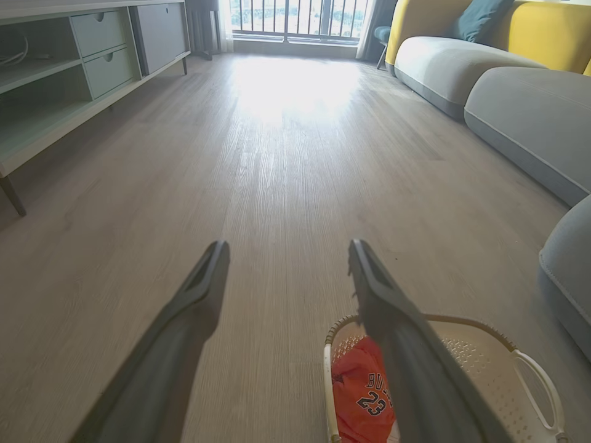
Depth to the point at (393, 66), please.
260 centimetres
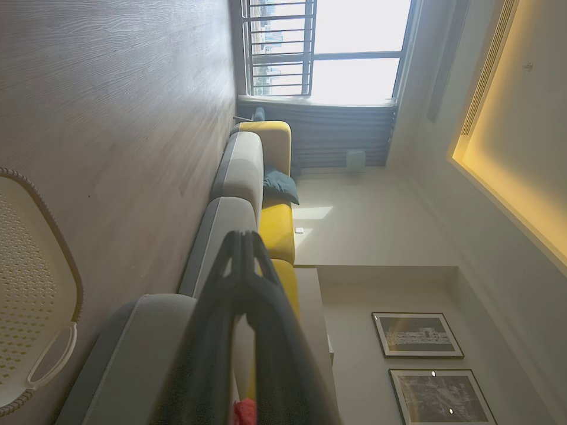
Depth to the point at (432, 345), please.
243 centimetres
